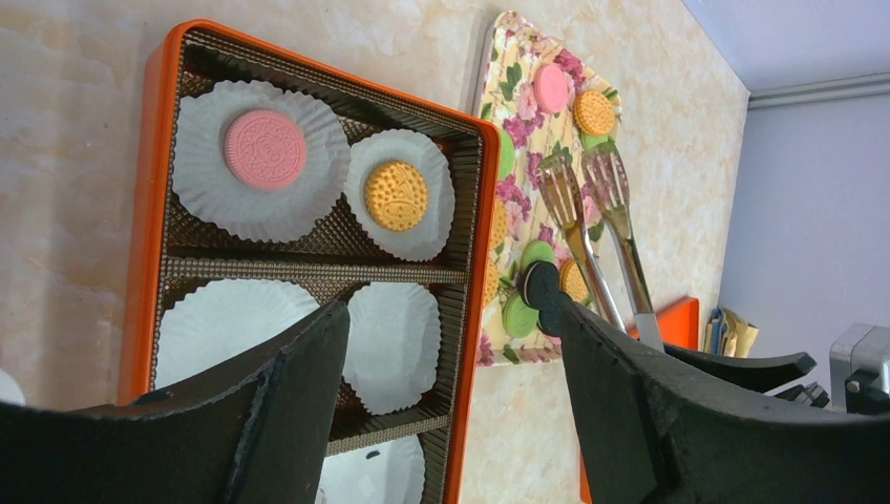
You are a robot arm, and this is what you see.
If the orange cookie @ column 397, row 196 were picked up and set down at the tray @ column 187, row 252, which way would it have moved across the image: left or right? left
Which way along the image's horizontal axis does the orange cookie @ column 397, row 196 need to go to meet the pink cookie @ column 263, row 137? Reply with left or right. left
